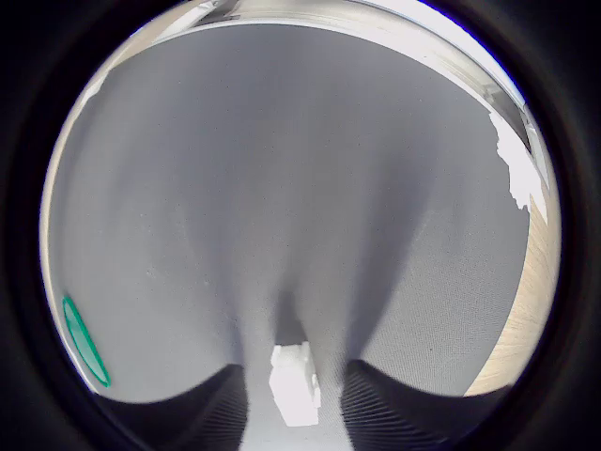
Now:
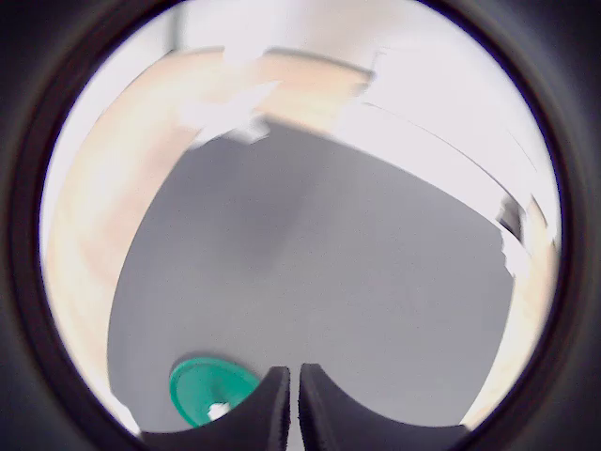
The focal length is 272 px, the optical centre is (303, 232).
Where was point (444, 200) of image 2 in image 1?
[291, 30]
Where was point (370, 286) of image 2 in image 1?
[111, 204]
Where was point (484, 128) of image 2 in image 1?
out of view
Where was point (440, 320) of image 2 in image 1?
[240, 292]
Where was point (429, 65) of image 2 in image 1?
out of view
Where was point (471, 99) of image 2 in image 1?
out of view
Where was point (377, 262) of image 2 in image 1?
[122, 164]
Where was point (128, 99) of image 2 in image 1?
out of view
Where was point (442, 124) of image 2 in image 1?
out of view
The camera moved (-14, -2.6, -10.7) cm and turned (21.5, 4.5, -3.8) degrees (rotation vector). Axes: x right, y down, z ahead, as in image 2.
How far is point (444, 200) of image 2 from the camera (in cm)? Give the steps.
In image 1: (291, 30)
Lens distortion: too large to triangulate
Depth ≈ 21.3 cm
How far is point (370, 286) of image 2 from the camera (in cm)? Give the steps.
In image 1: (111, 204)
Lens distortion: too large to triangulate
Depth ≈ 18.3 cm
